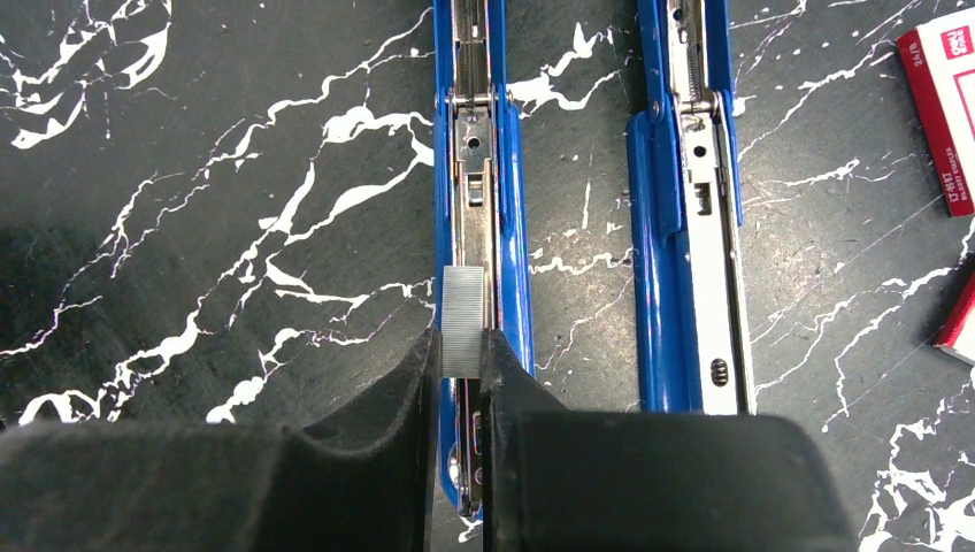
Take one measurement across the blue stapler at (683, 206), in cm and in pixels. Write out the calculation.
Physical span ~ 3.7 cm
Opposite edges: (632, 210), (740, 203)
Apparent span = sqrt((740 - 632)**2 + (210 - 203)**2) = 108 px
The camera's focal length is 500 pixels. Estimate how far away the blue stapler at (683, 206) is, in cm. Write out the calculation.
Distance = focal length * physical span / apparent span = 500 * 3.7 / 108 = 17.1 cm
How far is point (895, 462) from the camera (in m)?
0.18
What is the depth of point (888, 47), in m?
0.18
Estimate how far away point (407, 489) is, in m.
0.07
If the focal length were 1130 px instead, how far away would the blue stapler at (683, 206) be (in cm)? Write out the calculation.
Distance = focal length * physical span / apparent span = 1130 * 3.7 / 108 = 38.7 cm
